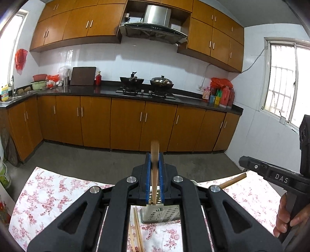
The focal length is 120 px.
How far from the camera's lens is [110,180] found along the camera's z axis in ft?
3.529

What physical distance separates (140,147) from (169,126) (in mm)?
466

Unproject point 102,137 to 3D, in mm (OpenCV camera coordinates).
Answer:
(-637, 140, 1376)

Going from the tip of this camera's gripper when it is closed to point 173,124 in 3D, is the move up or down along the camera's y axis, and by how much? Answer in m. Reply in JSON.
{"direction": "up", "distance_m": 0.053}

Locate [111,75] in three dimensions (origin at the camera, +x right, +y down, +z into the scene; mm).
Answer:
(-647, -755, 1595)

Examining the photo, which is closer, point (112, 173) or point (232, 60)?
point (112, 173)

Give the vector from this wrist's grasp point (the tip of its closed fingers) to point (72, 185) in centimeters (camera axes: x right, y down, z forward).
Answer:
(-28.6, 17.1, 17.6)

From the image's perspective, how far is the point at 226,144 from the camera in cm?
179.0

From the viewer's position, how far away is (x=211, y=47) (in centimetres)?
129.7

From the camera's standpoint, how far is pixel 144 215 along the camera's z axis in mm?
239

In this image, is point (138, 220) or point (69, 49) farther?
point (69, 49)

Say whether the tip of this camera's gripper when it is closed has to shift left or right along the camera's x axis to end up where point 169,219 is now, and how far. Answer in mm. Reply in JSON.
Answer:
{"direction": "right", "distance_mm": 43}

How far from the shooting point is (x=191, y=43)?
125.4 centimetres

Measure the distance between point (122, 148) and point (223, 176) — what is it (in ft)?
4.670

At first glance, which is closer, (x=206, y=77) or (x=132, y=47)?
(x=132, y=47)

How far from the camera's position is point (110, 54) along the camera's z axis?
1.462 metres

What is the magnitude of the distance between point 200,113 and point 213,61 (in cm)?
92.5

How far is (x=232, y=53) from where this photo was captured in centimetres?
135.5

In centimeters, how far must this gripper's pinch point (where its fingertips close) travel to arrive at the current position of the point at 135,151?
153.1

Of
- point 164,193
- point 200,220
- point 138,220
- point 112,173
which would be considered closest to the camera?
point 200,220

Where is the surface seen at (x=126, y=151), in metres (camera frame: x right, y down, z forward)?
(-0.386, 0.352, 1.573)

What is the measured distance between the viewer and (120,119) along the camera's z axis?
1325mm

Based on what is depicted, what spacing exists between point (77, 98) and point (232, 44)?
7.691 feet

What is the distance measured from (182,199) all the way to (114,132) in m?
1.410

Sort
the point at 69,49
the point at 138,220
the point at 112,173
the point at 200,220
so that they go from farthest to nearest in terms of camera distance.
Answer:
the point at 69,49, the point at 112,173, the point at 138,220, the point at 200,220

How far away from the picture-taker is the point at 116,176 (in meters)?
1.142

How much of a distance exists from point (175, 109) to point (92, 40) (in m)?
1.504
